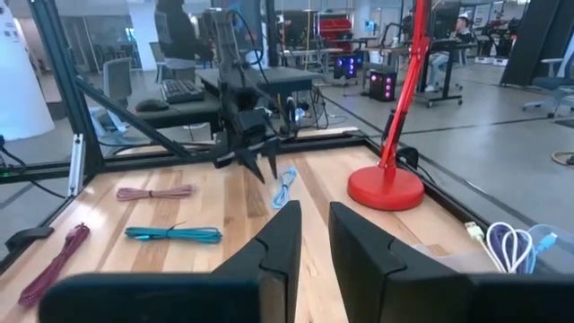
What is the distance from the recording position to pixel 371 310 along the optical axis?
0.066 metres

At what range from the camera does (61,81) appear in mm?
625

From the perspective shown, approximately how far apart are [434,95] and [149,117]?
4.631 meters

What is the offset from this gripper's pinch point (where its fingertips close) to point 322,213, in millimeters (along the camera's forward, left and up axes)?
(423, -54, -75)

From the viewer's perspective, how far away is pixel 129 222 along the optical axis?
1.727ft

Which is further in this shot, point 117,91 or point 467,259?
point 117,91

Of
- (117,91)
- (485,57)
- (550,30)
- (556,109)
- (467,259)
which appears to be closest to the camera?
(467,259)

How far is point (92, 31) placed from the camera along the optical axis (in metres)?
3.976

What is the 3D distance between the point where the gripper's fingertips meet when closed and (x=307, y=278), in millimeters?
317

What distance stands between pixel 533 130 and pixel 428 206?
3733mm

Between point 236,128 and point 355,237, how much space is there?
0.526m

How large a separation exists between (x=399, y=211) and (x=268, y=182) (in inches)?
10.99

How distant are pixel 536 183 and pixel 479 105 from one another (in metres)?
2.460

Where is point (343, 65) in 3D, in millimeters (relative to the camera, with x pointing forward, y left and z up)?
(5067, -975, 1699)

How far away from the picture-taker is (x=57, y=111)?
3578 millimetres

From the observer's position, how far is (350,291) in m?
0.081

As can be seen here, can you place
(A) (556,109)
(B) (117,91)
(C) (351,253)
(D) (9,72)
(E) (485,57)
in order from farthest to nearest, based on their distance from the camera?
(E) (485,57)
(A) (556,109)
(D) (9,72)
(B) (117,91)
(C) (351,253)

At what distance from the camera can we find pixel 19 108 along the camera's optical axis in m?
2.997

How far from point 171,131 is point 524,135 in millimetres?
3615

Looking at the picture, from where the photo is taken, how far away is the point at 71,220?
538mm

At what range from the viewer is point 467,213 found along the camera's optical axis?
485mm

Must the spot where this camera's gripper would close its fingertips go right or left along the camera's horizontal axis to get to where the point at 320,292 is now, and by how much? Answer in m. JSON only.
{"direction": "right", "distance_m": 0.032}

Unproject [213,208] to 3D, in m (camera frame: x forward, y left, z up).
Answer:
(0.562, 0.142, -0.090)

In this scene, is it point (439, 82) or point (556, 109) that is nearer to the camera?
point (556, 109)

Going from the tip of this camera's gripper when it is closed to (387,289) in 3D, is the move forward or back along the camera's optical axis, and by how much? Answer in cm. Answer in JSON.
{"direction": "back", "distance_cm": 5.1}

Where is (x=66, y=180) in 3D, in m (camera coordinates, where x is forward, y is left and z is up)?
(0.693, 0.532, -0.045)

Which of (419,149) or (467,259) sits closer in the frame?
(467,259)
